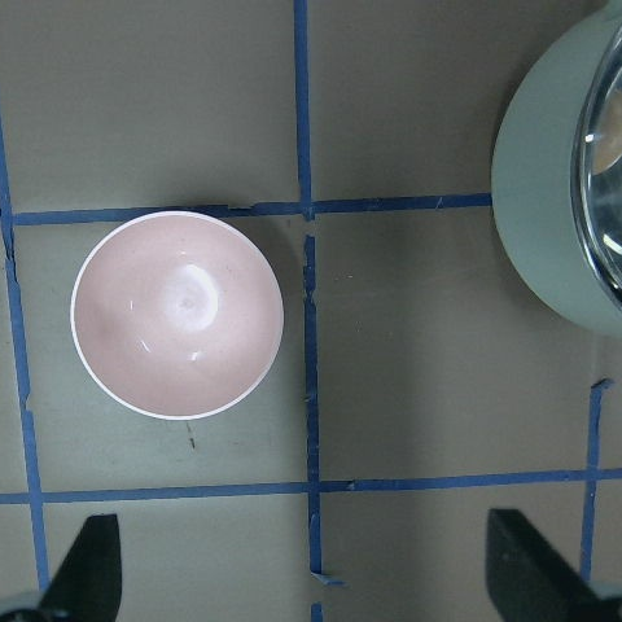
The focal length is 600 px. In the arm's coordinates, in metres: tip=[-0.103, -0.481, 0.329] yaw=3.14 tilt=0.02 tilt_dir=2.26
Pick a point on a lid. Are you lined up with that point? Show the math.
Lid: pixel (618, 161)
Going straight down, the gripper lands at: (268, 344)
Gap right in the image ≈ 0.252 m
Gap up in the image ≈ 0.124 m
Image right, in the arm's axes = (cos(yaw), sin(yaw)) = (cos(3.14), sin(3.14)) = (-1.000, 0.002)
Image up, in the arm's axes = (-sin(yaw), cos(yaw)) = (-0.002, -1.000)
Move = gap right * image right + gap up * image up = 0.252 * (-1.000, 0.002) + 0.124 * (-0.002, -1.000) = (-0.252, -0.123) m
Goal = tip + move = (-0.103, -0.481) + (-0.252, -0.123) = (-0.355, -0.604) m
Length of the move = sqrt((-0.252)^2 + (-0.123)^2) = 0.280 m
Lined up (within 0.02 m)? 0.280 >= 0.02, so no
